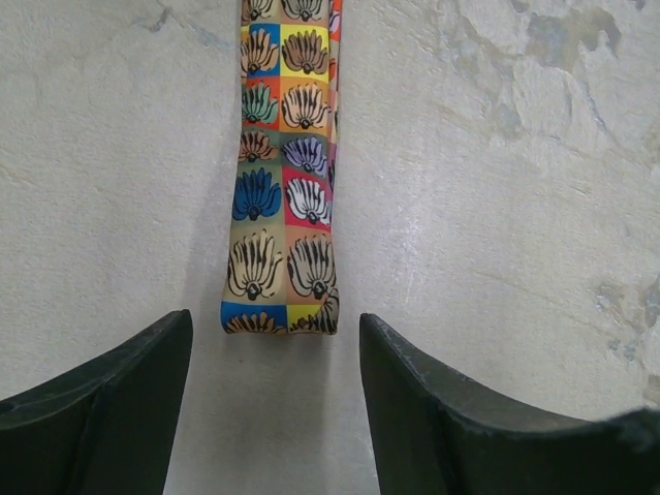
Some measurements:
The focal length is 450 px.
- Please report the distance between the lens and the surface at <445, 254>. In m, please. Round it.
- 0.19 meters.
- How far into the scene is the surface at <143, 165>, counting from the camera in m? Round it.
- 0.17 meters.
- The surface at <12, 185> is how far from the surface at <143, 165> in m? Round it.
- 0.05 meters.
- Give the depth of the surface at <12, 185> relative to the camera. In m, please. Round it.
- 0.15 meters.
